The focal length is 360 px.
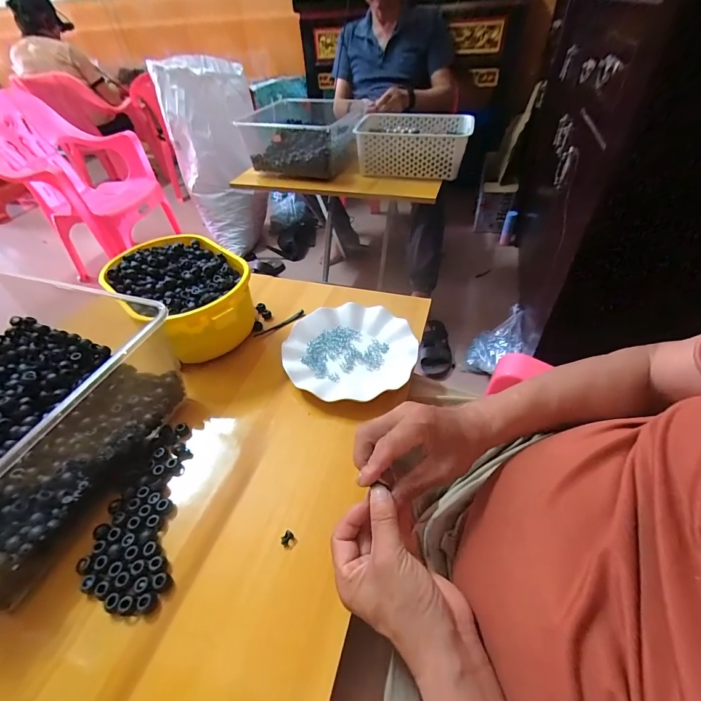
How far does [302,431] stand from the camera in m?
0.44

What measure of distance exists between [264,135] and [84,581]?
44.39 inches

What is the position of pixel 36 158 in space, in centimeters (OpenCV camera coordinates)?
(-128.2, -78.5, 146.3)

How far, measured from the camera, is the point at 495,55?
59.84 inches

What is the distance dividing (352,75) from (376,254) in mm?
739

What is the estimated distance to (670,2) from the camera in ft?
1.42

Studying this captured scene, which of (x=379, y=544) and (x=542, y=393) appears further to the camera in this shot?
(x=542, y=393)

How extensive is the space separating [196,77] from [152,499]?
1521mm

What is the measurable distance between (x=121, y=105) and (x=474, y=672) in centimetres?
273.1

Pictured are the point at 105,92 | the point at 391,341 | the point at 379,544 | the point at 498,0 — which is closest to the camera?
the point at 379,544

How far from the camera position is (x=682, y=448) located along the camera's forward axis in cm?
23.7

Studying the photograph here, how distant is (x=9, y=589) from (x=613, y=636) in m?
0.45

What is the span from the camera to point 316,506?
1.235 ft

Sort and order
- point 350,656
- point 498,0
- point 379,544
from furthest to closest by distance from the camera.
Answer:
point 498,0 > point 350,656 > point 379,544

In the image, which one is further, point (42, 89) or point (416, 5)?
point (42, 89)

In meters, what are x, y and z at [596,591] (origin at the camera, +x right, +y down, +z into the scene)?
(0.152, 0.148, 0.222)

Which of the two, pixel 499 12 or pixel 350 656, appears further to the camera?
pixel 499 12

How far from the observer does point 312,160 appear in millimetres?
969

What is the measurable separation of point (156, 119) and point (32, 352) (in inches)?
86.95

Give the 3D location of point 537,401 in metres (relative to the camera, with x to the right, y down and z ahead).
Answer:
(0.193, 0.053, 0.371)

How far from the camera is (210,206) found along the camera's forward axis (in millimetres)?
1658

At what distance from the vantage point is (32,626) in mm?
314

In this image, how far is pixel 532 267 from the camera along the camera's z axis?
1.52 metres
